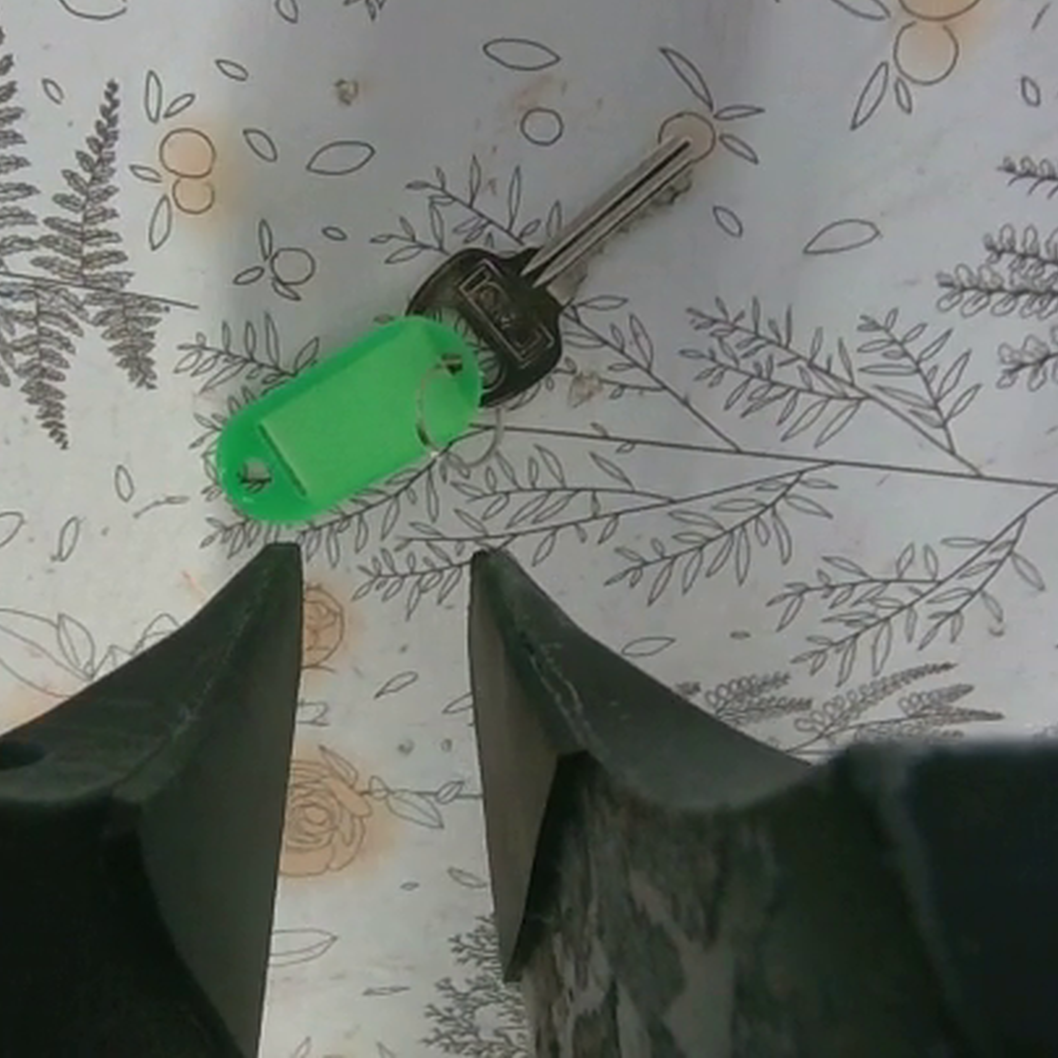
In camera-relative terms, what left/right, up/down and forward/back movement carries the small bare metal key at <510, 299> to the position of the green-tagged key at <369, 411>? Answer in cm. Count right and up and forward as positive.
-2.3, -1.8, 0.1
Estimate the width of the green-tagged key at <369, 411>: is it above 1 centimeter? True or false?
True.
